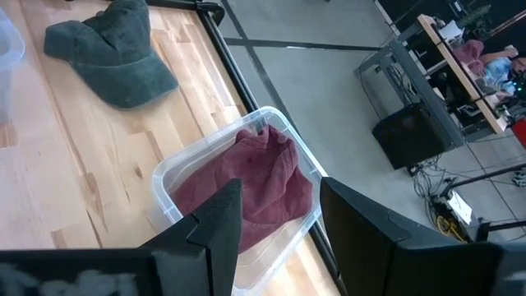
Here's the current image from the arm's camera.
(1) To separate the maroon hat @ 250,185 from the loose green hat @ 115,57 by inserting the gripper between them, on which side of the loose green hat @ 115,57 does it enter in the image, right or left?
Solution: right
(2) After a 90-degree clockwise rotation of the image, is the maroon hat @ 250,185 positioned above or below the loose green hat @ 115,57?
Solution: below
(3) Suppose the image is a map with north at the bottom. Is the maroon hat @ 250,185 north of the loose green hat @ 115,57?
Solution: yes
